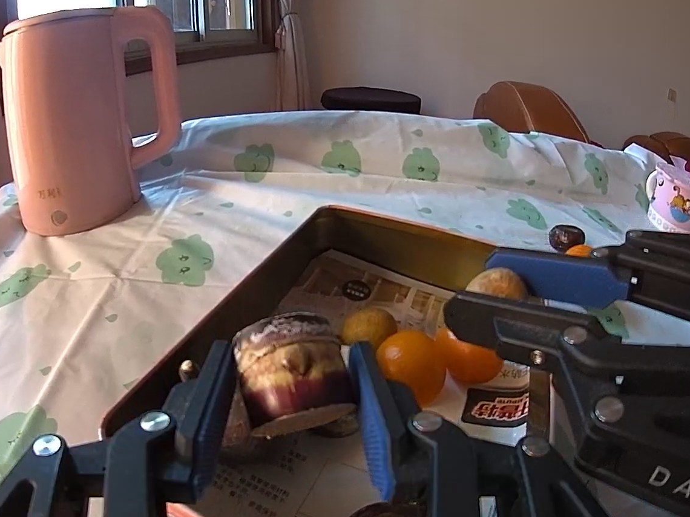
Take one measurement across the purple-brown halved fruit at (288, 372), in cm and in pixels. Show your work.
Physical size ≈ 3.0 cm
Opposite edges: (241, 384), (343, 359)
Size in pixels = sqrt((343 - 241)^2 + (384 - 359)^2) = 105 px
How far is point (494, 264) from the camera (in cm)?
13.1
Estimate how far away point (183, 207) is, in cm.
34.5
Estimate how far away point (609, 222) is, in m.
0.330
